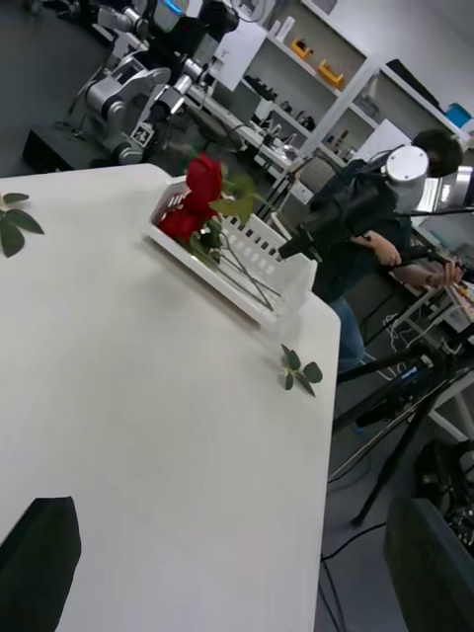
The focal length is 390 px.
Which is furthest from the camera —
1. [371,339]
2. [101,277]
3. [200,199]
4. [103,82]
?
[371,339]

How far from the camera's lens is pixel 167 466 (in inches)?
17.76

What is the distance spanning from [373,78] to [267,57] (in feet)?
4.73

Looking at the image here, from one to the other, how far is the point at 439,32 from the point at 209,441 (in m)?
6.05

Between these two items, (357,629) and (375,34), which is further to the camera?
(375,34)

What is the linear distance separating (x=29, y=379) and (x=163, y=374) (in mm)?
180

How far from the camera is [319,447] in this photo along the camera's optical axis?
0.66m

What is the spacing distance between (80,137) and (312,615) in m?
2.60

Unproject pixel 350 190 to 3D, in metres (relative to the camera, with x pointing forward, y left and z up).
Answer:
(0.674, -0.201, 0.221)

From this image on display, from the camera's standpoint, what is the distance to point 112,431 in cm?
44.2

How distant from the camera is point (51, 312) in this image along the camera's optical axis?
1.679 ft

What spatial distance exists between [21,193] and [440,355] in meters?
1.22

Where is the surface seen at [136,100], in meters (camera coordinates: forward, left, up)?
(2.040, 0.521, 1.149)

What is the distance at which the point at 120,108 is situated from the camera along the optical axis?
196.3 cm

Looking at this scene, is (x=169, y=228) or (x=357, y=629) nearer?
(x=169, y=228)

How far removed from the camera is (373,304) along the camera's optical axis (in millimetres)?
4117

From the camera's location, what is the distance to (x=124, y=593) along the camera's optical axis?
0.34 m

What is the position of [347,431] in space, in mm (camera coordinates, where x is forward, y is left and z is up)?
(2141, -622, -638)

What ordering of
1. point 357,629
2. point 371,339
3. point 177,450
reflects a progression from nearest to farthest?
point 177,450, point 357,629, point 371,339

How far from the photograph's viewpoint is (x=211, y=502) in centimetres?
45.4

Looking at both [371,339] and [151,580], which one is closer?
[151,580]

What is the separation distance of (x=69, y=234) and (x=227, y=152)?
3755 millimetres

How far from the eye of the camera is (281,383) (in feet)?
2.38
